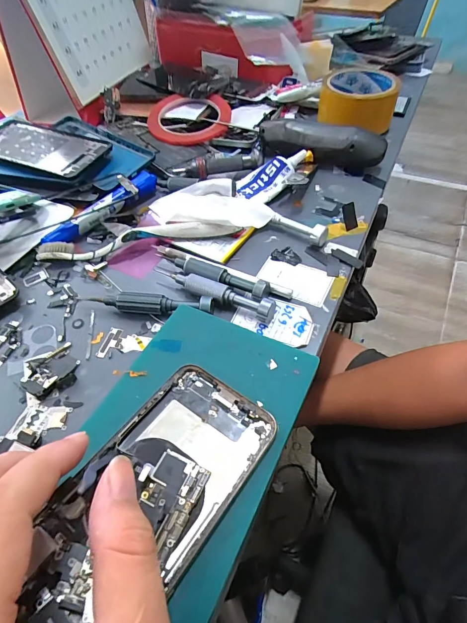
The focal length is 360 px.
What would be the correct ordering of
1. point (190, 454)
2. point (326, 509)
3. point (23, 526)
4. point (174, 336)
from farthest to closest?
point (326, 509) > point (174, 336) > point (190, 454) > point (23, 526)

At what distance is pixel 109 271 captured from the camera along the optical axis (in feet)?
1.024

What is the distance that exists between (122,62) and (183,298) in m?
0.450

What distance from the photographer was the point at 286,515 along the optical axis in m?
0.823

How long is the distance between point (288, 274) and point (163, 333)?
12.0 cm

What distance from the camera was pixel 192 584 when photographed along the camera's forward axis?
0.157 meters

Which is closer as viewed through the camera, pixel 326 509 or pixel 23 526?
pixel 23 526

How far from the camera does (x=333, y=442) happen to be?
0.496 m

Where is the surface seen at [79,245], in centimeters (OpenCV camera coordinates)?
(-14.5, -6.2, 33.8)

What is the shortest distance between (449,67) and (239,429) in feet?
9.363

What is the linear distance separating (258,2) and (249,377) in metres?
0.731

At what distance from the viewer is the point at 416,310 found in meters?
1.207

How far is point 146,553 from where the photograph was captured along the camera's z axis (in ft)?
0.416

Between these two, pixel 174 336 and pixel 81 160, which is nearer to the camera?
pixel 174 336

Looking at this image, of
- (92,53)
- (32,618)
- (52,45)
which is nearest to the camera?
(32,618)

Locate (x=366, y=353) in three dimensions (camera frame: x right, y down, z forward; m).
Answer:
(0.205, 0.065, 0.551)

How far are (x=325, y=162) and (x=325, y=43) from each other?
27.9 cm

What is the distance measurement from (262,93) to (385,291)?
93.7 centimetres

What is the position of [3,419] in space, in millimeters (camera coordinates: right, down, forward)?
(-145, 68, 227)

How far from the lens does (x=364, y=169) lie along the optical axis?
398mm

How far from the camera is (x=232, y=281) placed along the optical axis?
0.287m

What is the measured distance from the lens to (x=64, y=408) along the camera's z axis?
0.753 feet
